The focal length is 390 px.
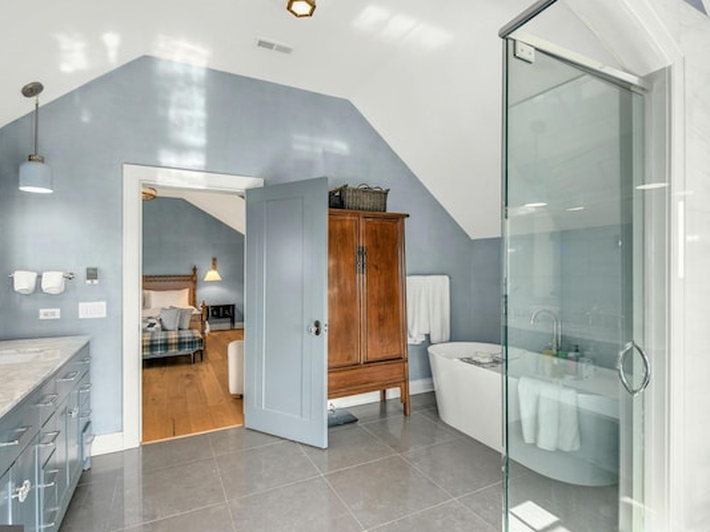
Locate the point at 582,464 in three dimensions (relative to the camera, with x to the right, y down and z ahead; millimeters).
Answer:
(1042, 910, 1750)

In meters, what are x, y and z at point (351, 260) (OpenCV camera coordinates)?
(-0.03, -0.05, 3.42)

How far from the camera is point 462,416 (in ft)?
10.6

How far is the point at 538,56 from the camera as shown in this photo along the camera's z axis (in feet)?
5.47

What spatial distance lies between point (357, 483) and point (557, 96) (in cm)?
246

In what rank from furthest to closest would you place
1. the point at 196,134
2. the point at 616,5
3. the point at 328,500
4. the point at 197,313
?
1. the point at 197,313
2. the point at 196,134
3. the point at 328,500
4. the point at 616,5

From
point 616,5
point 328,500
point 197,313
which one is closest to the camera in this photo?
point 616,5

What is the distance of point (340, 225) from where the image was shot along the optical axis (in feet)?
11.1

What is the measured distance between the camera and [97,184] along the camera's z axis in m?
3.00

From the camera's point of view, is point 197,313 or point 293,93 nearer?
point 293,93

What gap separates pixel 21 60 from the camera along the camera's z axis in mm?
2387

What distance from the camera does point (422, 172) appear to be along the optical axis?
428 centimetres

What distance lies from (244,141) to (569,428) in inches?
127

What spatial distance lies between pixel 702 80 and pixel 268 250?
2882 millimetres

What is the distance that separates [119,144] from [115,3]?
3.25 feet

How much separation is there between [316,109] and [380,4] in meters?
1.30

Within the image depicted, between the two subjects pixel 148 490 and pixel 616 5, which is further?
pixel 148 490

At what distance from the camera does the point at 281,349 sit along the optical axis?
3.21 meters

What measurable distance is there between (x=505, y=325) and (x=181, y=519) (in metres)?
2.03

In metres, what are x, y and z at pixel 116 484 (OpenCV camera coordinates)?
(-1.54, 1.42, 2.50)

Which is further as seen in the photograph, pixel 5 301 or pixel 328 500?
pixel 5 301

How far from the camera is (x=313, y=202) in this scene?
307 centimetres

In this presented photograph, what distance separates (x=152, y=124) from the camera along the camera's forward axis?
318 cm
